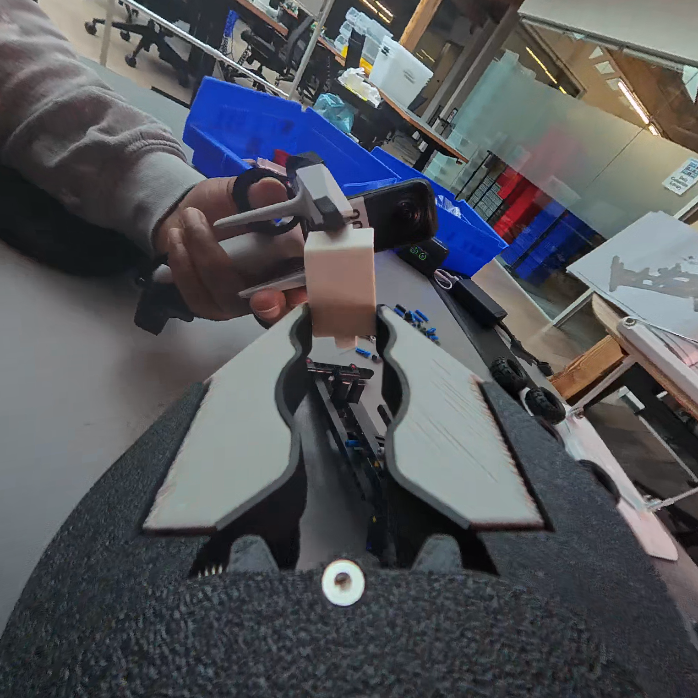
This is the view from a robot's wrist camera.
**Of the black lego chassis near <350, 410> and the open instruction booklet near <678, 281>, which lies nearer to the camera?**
The black lego chassis is the nearer one.

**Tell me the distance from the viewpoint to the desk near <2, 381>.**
19.3 cm.

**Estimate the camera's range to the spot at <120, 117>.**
26.3 cm, roughly.

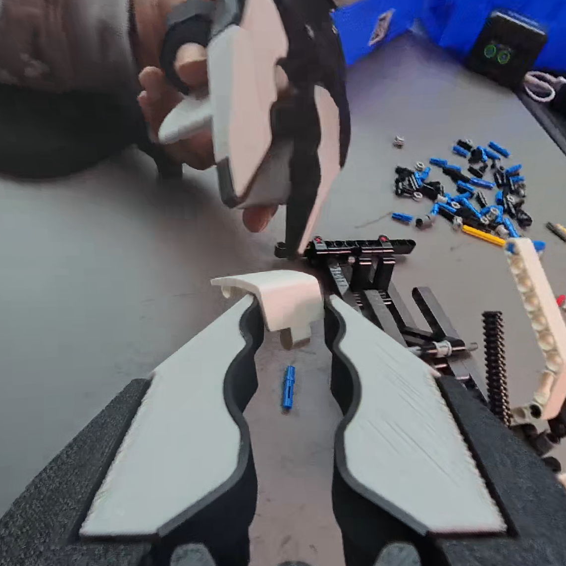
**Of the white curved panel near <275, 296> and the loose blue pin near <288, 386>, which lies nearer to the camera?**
The white curved panel is the nearer one.

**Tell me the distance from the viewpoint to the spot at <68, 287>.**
22.6 cm.

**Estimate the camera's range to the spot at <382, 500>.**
6.2 cm, roughly.

